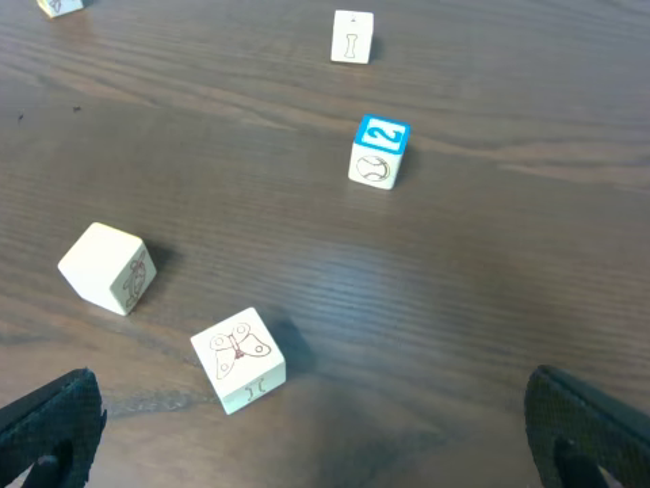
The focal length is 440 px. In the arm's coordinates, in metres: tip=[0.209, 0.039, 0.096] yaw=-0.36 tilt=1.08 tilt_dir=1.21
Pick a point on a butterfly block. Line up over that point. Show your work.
Butterfly block: pixel (237, 358)
Spot straight below the gripper: (302, 485)
Error right in the image ≈ -0.028 m
Error up in the image ≈ 0.042 m
Image right, in the arm's axes = (cos(yaw), sin(yaw)) = (cos(-0.36), sin(-0.36)) = (0.936, -0.352)
Image up, in the arm's axes = (-sin(yaw), cos(yaw)) = (0.352, 0.936)
Move = error right × image right + error up × image up = -0.028 × (0.936, -0.352) + 0.042 × (0.352, 0.936) = (-0.011, 0.049) m
New position = tip + move = (0.209, 0.039) + (-0.011, 0.049) = (0.198, 0.088) m
Length of the move = √((-0.011)² + 0.049²) = 0.050 m
Lined up before the move (within 0.02 m)? 0.050 ≥ 0.02, so no
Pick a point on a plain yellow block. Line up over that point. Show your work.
Plain yellow block: pixel (109, 266)
Spot straight below the gripper: (302, 485)
Error right in the image ≈ -0.091 m
Error up in the image ≈ 0.082 m
Image right, in the arm's axes = (cos(yaw), sin(yaw)) = (cos(-0.36), sin(-0.36)) = (0.936, -0.352)
Image up, in the arm's axes = (-sin(yaw), cos(yaw)) = (0.352, 0.936)
Move = error right × image right + error up × image up = -0.091 × (0.936, -0.352) + 0.082 × (0.352, 0.936) = (-0.056, 0.109) m
New position = tip + move = (0.209, 0.039) + (-0.056, 0.109) = (0.153, 0.148) m
Length of the move = √((-0.056)² + 0.109²) = 0.123 m
Lined up before the move (within 0.02 m)? 0.123 ≥ 0.02, so no
